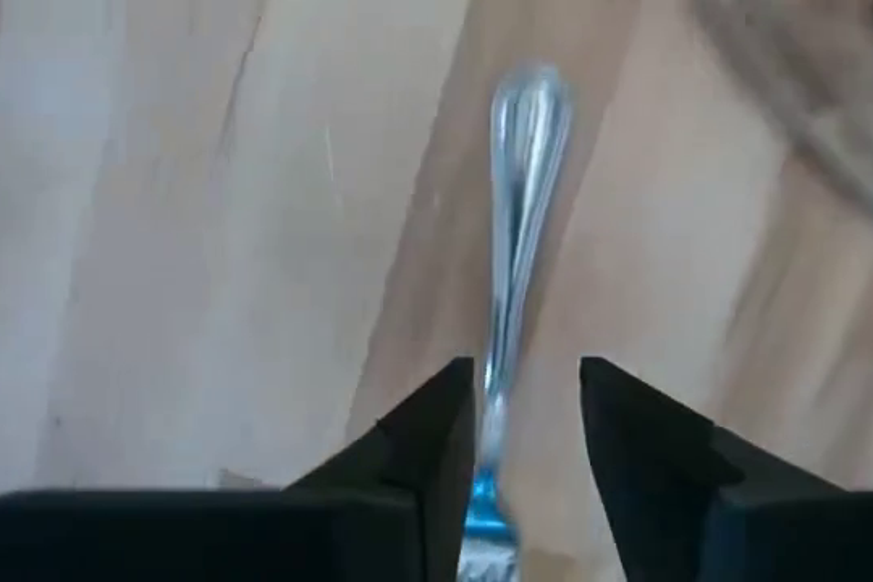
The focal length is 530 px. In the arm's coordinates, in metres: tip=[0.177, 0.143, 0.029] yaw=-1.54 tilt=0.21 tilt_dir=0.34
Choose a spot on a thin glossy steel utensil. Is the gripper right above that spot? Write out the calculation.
Thin glossy steel utensil: pixel (519, 243)
Going straight down, the gripper lands at: (532, 335)
Error right in the image ≈ -0.003 m
Error up in the image ≈ 0.026 m
Image right, in the arm's axes = (cos(yaw), sin(yaw)) = (cos(-1.54), sin(-1.54)) = (0.031, -1.000)
Image up, in the arm's axes = (-sin(yaw), cos(yaw)) = (1.000, 0.031)
Move = error right × image right + error up × image up = -0.003 × (0.031, -1.000) + 0.026 × (1.000, 0.031) = (0.026, 0.004) m
Target = tip + move = (0.177, 0.143) + (0.026, 0.004) = (0.203, 0.147) m
Distance to move = √(0.026² + 0.004²) = 0.026 m
Lined up (within 0.02 m)? 0.026 ≥ 0.02, so no
